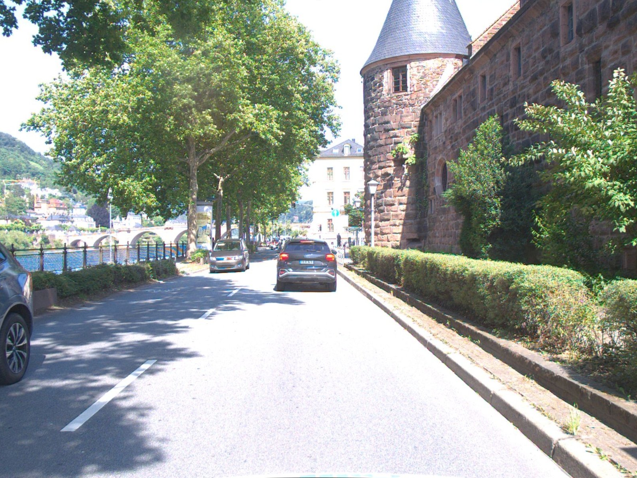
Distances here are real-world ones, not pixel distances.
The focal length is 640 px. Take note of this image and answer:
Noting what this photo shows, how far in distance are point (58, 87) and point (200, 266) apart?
14.6 meters

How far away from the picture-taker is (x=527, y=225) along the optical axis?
2087 centimetres

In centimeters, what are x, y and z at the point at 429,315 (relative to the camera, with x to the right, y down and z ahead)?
(197, 130, 1144)

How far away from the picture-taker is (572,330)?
6.73 meters

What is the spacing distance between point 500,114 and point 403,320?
1620 centimetres

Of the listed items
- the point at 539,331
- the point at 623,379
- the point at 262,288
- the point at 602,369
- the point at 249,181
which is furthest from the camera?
the point at 249,181

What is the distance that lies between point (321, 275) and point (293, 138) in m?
32.4

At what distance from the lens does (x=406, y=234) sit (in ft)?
127

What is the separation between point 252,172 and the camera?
6138 centimetres

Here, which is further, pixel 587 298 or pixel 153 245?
pixel 153 245

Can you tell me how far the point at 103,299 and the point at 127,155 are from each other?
2014 cm

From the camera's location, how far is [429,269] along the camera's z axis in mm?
12206

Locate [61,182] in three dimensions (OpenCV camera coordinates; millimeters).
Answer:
(-17615, -3702, 44006)

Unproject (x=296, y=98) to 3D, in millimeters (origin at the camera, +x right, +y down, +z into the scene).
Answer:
(-1352, -8184, 39126)

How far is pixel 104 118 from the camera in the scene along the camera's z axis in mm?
37087

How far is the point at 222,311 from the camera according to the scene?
13372mm

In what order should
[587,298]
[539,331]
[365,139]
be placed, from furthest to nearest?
[365,139]
[539,331]
[587,298]

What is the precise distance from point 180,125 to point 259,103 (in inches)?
197

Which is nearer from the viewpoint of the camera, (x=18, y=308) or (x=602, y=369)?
(x=602, y=369)

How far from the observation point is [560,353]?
6.84m

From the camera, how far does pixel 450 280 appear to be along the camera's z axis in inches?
421

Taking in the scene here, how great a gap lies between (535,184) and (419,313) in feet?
38.8
